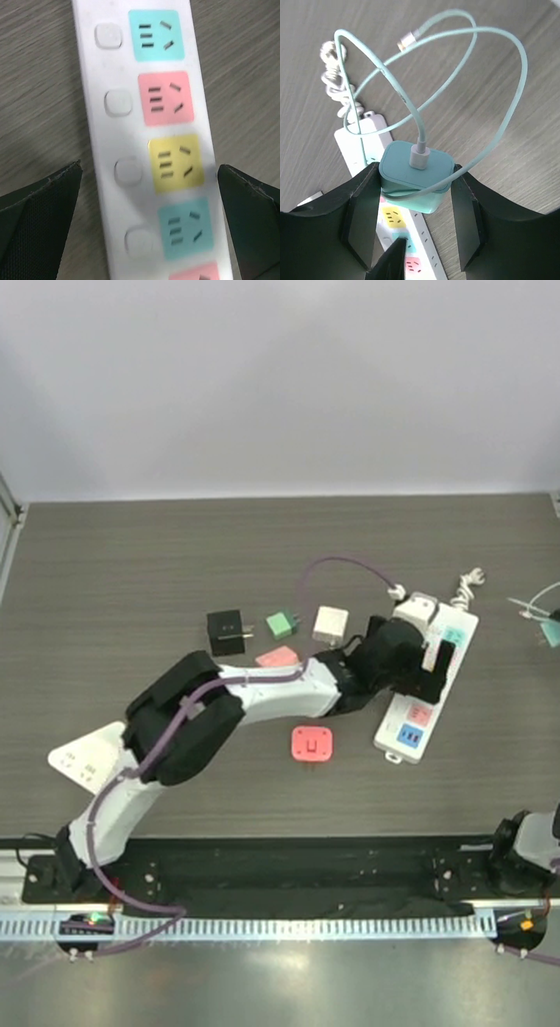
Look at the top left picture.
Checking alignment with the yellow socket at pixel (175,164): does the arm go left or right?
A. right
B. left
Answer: A.
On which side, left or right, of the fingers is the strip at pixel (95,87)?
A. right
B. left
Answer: B.
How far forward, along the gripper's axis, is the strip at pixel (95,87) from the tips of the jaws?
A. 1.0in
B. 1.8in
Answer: A.
